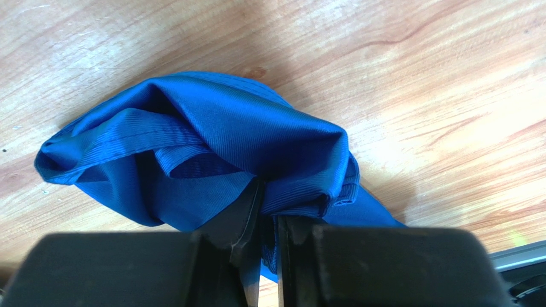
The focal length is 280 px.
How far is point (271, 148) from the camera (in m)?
0.112
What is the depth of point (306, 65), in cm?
11.4
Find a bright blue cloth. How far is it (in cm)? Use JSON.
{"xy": [164, 152], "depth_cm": 10.2}
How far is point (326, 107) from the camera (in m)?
0.129
